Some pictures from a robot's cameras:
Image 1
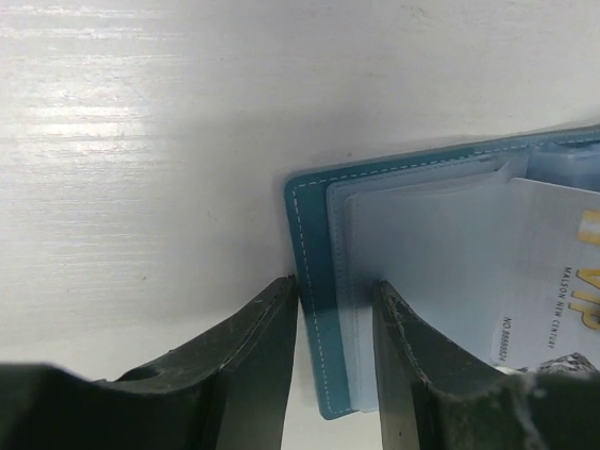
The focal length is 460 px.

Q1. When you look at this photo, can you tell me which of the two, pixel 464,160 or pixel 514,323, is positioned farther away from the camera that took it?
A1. pixel 514,323

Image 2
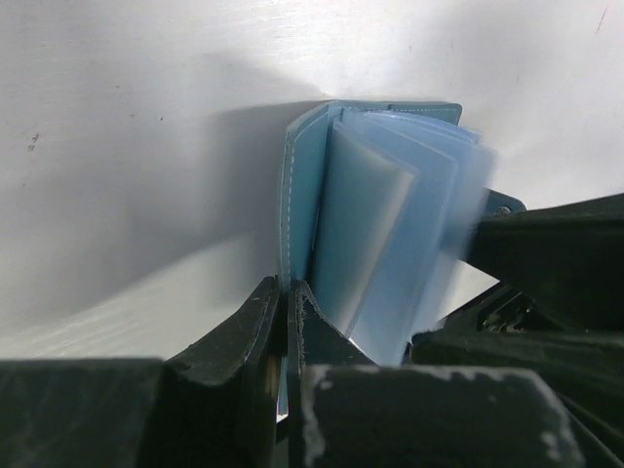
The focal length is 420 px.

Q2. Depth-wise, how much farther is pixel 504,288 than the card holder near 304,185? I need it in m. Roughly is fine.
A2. 0.23 m

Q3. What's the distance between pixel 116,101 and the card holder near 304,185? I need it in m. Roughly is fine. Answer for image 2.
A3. 0.07 m

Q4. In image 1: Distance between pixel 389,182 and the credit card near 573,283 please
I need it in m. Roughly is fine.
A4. 0.07 m

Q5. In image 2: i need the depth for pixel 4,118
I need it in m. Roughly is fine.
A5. 0.11 m

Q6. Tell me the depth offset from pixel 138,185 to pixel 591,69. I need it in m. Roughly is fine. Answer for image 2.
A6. 0.18 m

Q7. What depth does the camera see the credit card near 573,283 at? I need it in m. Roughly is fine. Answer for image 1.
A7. 0.13 m

